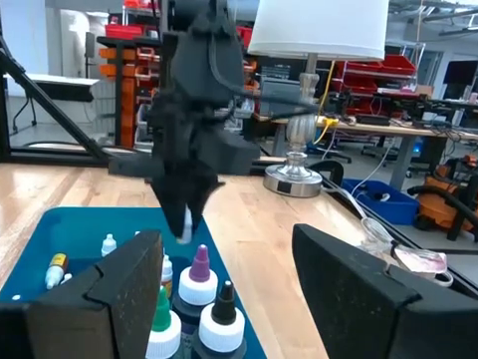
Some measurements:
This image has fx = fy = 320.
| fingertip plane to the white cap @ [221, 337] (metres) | 0.049 |
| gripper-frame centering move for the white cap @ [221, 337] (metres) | right 0.004; down 0.097 |
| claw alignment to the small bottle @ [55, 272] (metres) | left 0.164; down 0.160 |
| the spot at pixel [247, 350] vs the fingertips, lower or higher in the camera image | lower |
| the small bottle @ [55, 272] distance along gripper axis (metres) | 0.195 |
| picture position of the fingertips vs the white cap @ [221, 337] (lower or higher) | higher |
